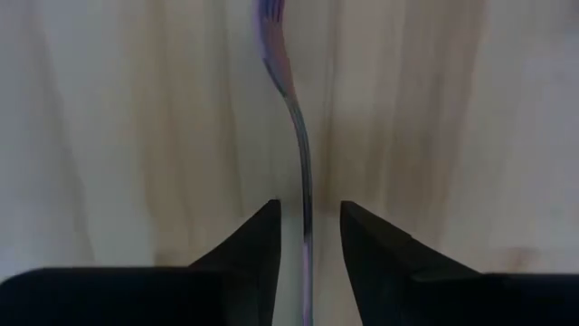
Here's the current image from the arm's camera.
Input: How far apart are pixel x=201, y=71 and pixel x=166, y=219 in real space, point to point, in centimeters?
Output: 5.6
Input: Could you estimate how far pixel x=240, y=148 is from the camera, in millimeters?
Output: 105
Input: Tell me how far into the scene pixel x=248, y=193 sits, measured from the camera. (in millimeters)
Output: 110
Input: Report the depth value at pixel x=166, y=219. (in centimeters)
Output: 11.0
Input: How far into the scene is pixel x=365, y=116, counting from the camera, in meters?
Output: 0.104
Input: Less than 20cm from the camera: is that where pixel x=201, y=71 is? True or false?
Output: true
